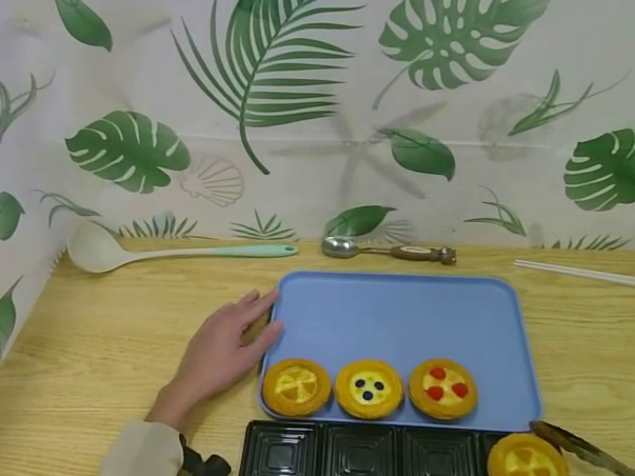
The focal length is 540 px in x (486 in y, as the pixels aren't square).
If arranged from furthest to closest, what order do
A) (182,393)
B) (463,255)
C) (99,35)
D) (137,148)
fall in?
(463,255), (137,148), (182,393), (99,35)

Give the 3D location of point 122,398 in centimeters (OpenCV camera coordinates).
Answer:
(-22.2, 20.2, 62.7)

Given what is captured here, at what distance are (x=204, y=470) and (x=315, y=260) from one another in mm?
336

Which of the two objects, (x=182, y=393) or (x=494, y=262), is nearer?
(x=182, y=393)

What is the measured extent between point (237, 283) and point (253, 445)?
235mm

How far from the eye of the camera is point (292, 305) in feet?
2.286

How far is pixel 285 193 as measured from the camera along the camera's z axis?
713 mm

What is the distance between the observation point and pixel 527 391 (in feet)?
1.948

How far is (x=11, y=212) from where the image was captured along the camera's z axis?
594mm

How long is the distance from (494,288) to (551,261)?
10.8 centimetres

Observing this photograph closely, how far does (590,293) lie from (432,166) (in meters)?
0.276

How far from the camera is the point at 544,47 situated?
51.5 centimetres

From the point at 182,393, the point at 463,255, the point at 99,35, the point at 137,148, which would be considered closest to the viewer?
the point at 99,35

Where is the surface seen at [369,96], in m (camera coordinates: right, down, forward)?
(0.055, -0.166, 0.573)

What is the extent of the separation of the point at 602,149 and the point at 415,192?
218 millimetres

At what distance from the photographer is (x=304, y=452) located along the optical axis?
569 millimetres

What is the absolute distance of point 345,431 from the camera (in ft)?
1.887

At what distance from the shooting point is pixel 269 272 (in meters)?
0.736

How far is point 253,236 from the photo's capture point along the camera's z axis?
2.553 feet

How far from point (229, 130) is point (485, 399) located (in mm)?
437

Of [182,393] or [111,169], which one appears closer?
[182,393]

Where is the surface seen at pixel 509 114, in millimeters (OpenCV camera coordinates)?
(206, -148, 580)

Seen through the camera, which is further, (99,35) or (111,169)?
(111,169)
